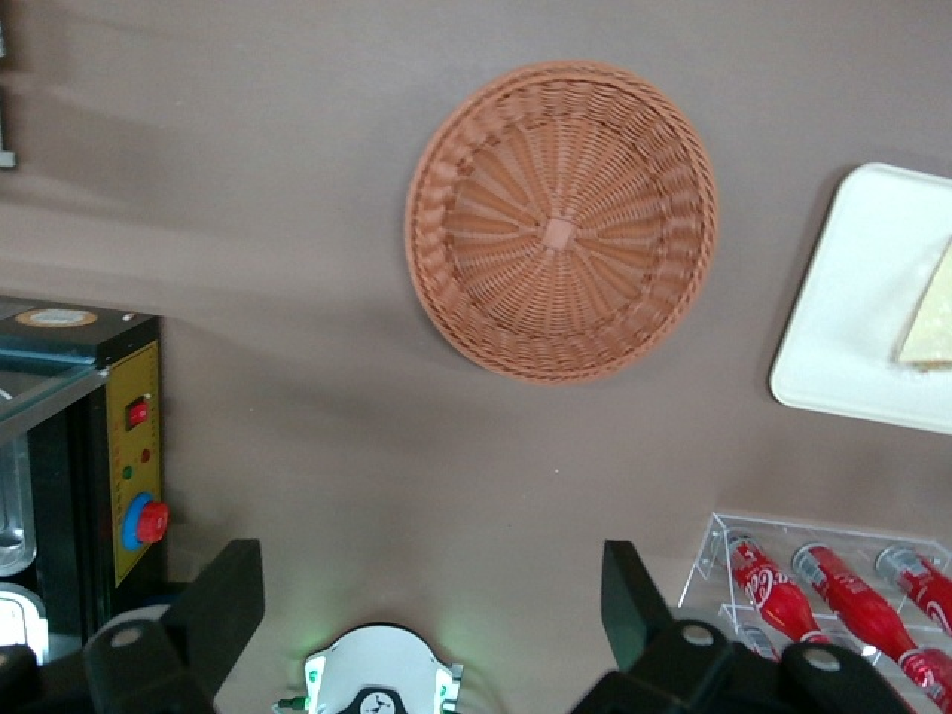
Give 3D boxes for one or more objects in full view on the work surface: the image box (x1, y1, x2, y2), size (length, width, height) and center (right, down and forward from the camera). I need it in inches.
- round wicker basket: [406, 62, 717, 384], [11.1, 11.1, 2.2], [3.2, -4.8, 22.1] in

